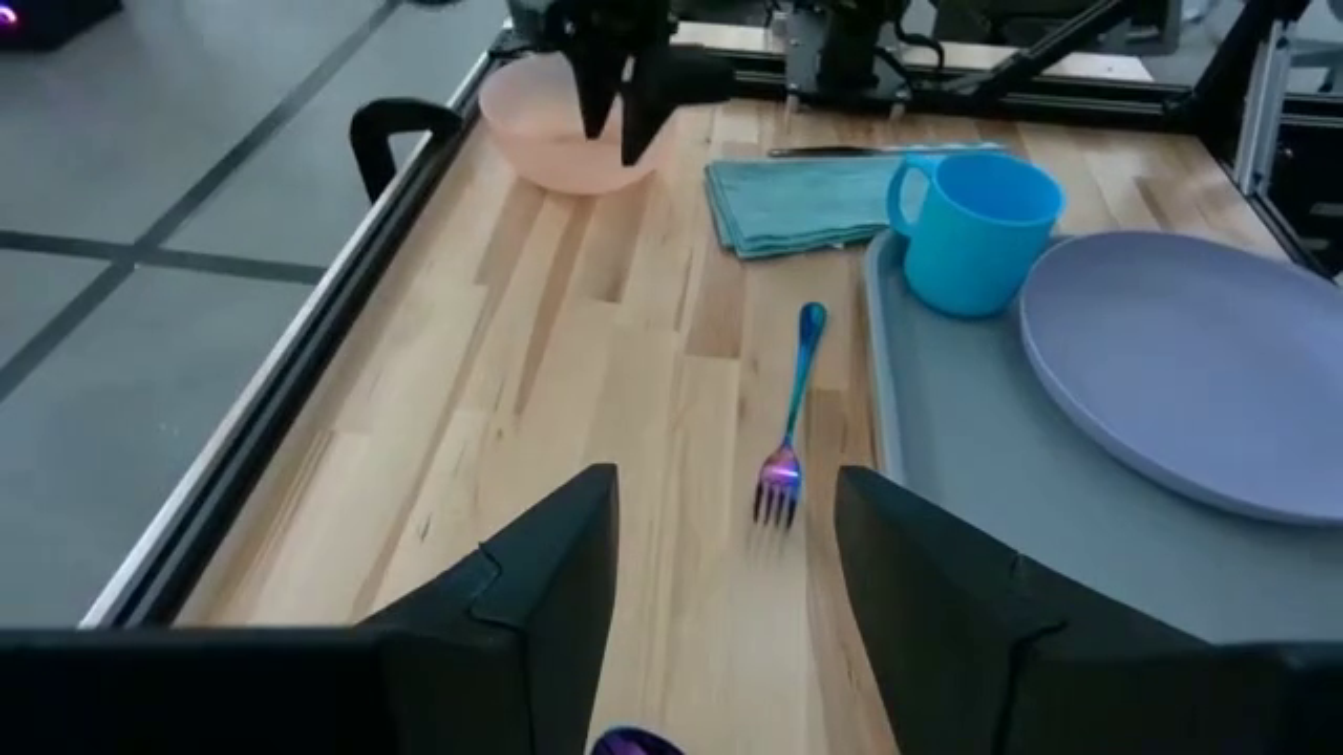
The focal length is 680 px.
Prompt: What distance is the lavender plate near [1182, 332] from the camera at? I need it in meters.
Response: 0.497m.

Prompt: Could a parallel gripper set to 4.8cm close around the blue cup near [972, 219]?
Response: No.

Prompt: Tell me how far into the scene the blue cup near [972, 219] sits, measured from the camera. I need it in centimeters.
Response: 43.2cm.

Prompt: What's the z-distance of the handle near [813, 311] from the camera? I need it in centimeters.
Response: 50.0cm.

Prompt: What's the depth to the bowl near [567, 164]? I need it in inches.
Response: 22.6in.

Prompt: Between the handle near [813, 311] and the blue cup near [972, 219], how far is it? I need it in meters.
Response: 0.123m.

